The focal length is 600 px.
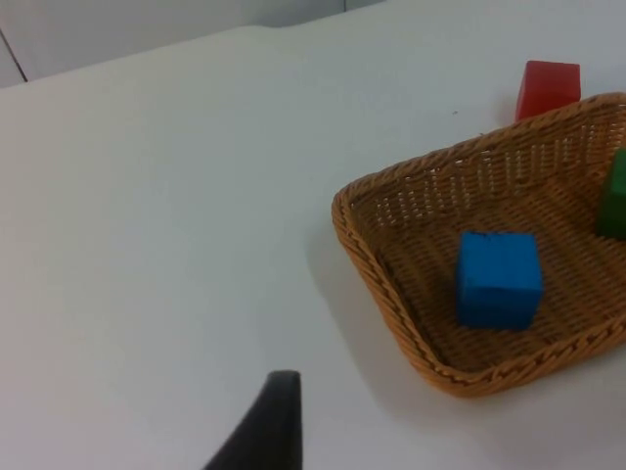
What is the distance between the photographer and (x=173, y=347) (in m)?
0.456

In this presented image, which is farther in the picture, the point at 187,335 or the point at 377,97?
the point at 377,97

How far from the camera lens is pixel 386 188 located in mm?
471

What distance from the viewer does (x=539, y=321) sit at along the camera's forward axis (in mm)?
440

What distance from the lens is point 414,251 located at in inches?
19.22

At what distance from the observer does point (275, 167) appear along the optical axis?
1.894 feet

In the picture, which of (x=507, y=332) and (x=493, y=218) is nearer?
(x=507, y=332)

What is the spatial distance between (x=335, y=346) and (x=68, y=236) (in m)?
0.265

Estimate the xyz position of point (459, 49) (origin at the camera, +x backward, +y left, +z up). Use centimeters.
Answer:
(-68.2, -16.1, 22.2)

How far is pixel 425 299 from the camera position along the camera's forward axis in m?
0.458

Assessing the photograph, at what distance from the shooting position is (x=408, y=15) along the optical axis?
73.6cm

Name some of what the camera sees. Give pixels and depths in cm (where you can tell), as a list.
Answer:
- woven wicker basket [362, 236]: 44.4 cm
- green cube [616, 196]
- red cube [548, 88]: 54.6 cm
- blue cube [499, 279]: 40.3 cm

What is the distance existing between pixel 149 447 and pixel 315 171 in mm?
286

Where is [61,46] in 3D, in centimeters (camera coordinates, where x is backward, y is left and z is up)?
(-67.5, 28.5, 22.2)

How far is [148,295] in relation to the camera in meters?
0.490

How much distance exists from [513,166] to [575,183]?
65 millimetres

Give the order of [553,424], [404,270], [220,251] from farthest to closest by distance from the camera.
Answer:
[220,251]
[404,270]
[553,424]

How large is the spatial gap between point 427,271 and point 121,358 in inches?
9.60
